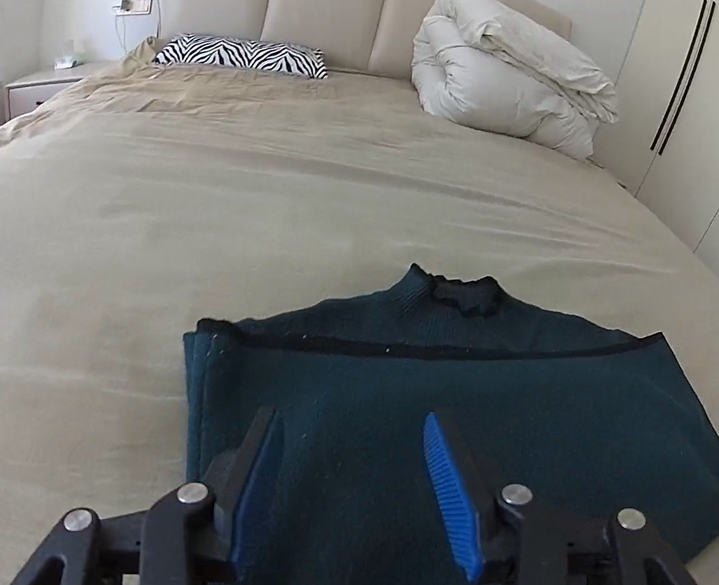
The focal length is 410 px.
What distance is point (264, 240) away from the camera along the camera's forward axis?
0.337 meters

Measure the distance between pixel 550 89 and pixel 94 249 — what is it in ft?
3.685

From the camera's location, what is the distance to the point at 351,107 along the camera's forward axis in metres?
0.860

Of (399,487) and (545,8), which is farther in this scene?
(545,8)

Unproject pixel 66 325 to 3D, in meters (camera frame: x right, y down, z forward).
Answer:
(-0.187, 0.019, 0.207)

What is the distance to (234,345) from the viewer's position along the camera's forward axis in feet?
0.722

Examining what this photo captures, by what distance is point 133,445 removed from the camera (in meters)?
0.167

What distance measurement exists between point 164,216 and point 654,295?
2.059ft

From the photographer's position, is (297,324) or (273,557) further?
(297,324)

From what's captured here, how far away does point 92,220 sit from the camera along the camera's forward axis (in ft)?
0.975

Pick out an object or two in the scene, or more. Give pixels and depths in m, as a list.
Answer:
- bed (154, 225): 0.314 m
- sweater (483, 410): 0.232 m
- collar (457, 294): 0.322 m

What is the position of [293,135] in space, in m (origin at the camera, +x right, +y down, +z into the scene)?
(-0.101, -0.243, 0.585)

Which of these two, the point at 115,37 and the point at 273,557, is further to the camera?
the point at 115,37

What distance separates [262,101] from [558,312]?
0.690m

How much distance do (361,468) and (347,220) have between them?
10.57 inches

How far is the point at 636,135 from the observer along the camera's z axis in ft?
4.699

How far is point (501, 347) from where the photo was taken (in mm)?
294

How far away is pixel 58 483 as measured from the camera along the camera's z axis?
13.4cm
